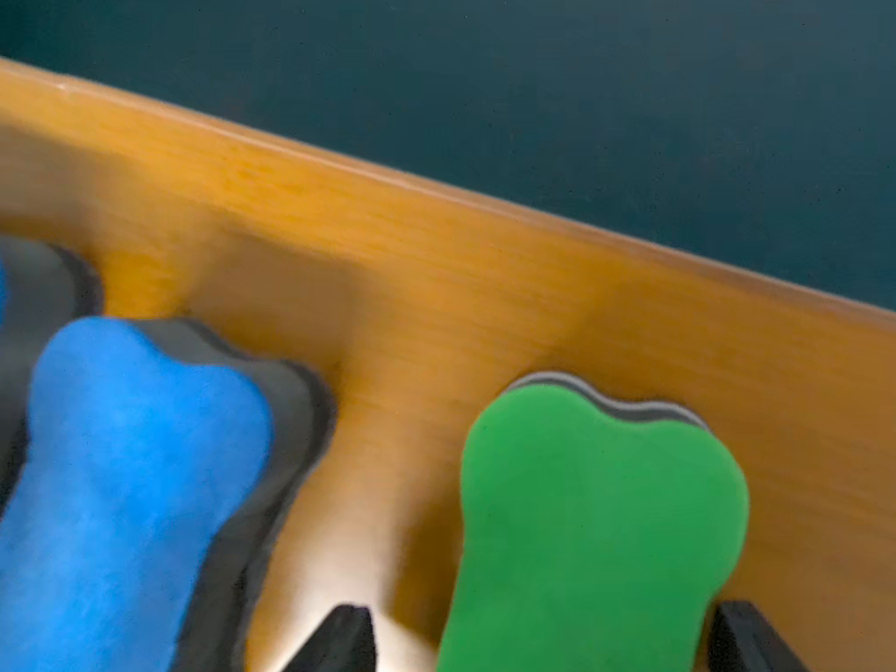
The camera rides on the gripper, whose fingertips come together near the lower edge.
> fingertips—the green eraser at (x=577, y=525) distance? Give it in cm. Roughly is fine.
3 centimetres.
